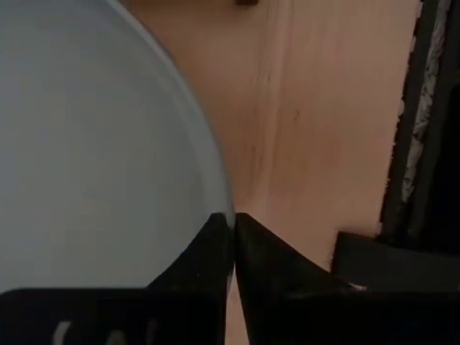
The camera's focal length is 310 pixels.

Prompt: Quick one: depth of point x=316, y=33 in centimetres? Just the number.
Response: 16.1

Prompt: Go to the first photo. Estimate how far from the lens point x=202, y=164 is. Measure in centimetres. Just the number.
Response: 11.7

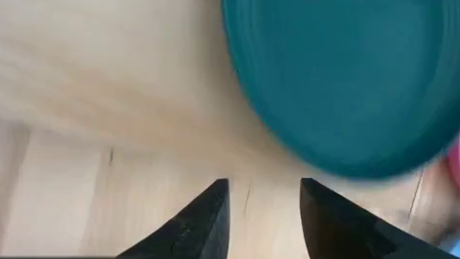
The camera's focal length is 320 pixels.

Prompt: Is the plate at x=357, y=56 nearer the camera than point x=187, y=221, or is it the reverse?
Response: point x=187, y=221

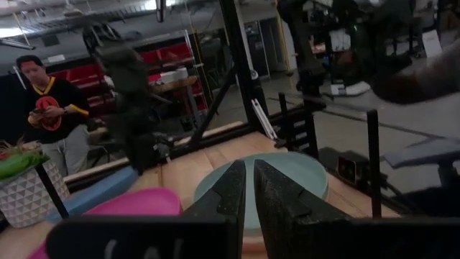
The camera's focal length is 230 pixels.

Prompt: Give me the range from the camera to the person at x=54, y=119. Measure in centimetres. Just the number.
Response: 235.0

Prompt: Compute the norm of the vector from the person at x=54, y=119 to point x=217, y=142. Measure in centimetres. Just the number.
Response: 235.5

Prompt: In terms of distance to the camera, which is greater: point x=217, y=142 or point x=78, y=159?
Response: point x=78, y=159

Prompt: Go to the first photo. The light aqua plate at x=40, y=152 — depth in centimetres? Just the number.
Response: 12.5

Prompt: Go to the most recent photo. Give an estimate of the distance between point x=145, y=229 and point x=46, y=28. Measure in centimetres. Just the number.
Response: 519.9

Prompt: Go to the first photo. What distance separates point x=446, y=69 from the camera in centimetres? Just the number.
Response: 15.8

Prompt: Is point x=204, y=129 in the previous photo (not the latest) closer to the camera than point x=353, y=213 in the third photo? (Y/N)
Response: Y

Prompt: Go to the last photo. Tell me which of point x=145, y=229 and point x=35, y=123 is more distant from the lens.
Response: point x=35, y=123

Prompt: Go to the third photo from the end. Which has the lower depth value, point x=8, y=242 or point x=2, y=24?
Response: point x=2, y=24

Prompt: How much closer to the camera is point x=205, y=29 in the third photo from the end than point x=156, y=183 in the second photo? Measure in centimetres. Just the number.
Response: 4.8

